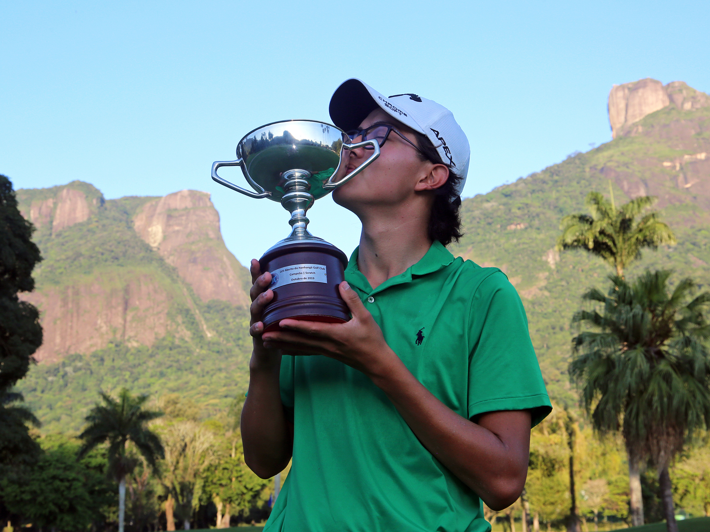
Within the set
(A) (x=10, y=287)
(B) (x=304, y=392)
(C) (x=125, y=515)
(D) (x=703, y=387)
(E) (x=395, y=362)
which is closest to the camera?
(E) (x=395, y=362)

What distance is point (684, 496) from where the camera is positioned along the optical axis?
52933 millimetres

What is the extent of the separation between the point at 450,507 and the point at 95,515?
171 ft

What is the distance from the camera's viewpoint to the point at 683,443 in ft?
57.9

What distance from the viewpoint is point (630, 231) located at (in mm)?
26498

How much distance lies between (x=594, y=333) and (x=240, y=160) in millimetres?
19265

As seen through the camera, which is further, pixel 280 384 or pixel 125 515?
pixel 125 515

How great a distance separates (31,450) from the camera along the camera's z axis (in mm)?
20805

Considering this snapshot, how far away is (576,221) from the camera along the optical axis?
27799 mm

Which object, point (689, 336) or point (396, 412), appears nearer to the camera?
point (396, 412)

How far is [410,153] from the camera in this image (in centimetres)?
234

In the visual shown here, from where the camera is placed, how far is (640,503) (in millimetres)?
27050

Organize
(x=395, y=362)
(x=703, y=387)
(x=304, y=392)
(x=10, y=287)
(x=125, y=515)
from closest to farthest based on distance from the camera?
(x=395, y=362)
(x=304, y=392)
(x=703, y=387)
(x=10, y=287)
(x=125, y=515)

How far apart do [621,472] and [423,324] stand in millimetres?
74861

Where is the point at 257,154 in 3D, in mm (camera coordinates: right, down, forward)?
(-309, -354, 1990)

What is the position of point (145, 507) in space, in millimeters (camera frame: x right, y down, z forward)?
(-18704, 21525, 56067)

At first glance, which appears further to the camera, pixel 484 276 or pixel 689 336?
pixel 689 336

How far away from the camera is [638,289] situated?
19.4m

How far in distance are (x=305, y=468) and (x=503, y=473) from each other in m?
0.56

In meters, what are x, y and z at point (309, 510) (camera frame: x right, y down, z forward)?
(-0.12, 0.67, 1.73)

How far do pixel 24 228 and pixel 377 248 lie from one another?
2379 centimetres

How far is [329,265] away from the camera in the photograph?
1736mm

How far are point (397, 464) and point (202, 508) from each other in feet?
221
